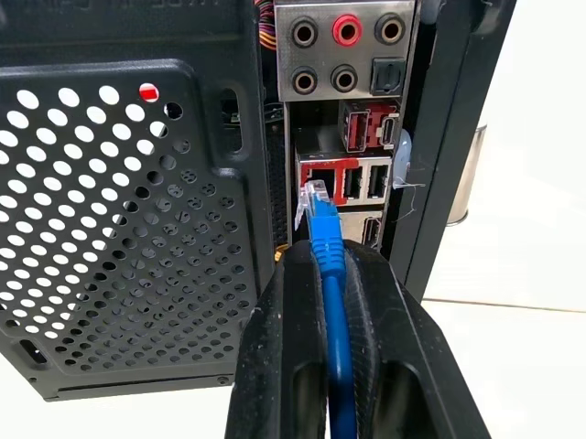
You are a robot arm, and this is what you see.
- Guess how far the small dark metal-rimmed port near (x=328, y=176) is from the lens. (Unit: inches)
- 5 inches
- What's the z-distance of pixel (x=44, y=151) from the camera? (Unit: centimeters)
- 11 centimeters
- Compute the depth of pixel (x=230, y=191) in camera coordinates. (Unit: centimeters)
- 13 centimeters
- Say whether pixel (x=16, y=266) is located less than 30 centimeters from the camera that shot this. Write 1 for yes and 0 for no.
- 1
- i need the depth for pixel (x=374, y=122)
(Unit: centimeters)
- 12 centimeters
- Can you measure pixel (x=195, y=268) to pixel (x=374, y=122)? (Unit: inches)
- 3 inches
